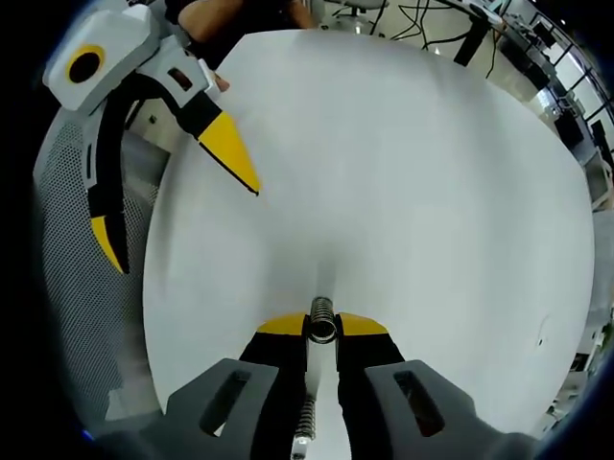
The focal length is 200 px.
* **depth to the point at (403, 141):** 18.4 centimeters
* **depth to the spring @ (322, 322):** 10.4 centimeters
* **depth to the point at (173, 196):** 17.8 centimeters
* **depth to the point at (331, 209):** 17.2 centimeters
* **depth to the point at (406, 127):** 18.7 centimeters
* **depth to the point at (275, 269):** 16.4 centimeters
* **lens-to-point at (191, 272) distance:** 16.4 centimeters
